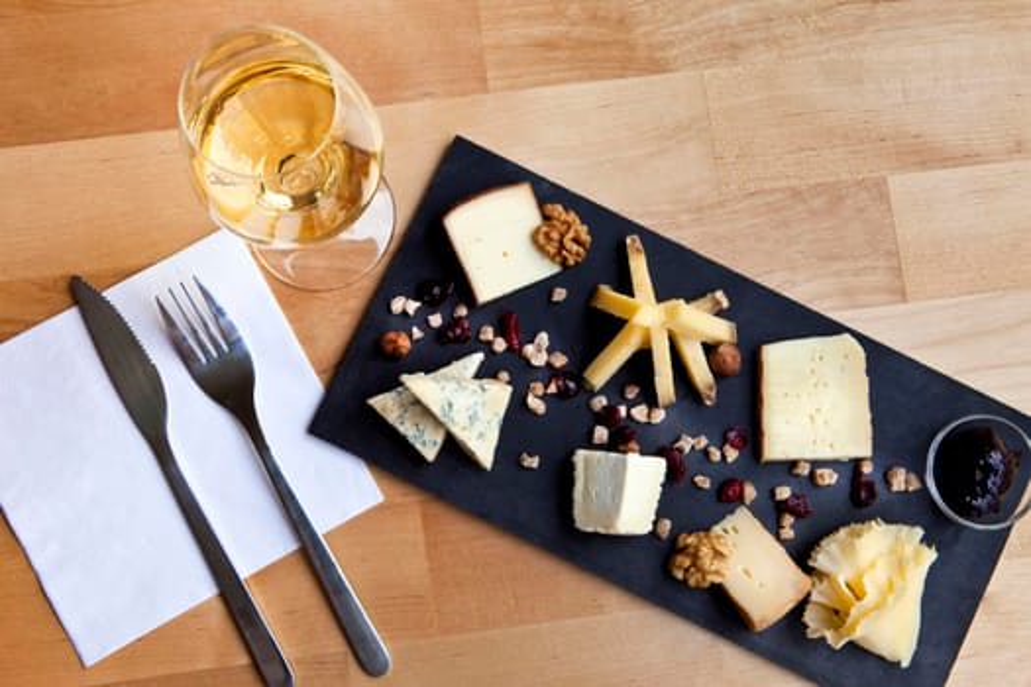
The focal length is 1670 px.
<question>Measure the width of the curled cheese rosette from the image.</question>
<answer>0.06 metres.</answer>
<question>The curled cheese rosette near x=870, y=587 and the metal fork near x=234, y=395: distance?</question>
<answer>0.30 metres.</answer>
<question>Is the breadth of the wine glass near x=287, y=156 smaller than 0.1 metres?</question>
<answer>Yep.</answer>
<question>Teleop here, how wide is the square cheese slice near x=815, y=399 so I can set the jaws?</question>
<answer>0.05 metres.</answer>
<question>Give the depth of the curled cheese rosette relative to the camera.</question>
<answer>0.74 metres.</answer>
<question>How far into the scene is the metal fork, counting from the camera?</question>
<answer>0.75 metres.</answer>
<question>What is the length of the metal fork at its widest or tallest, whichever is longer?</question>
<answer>0.20 metres.</answer>
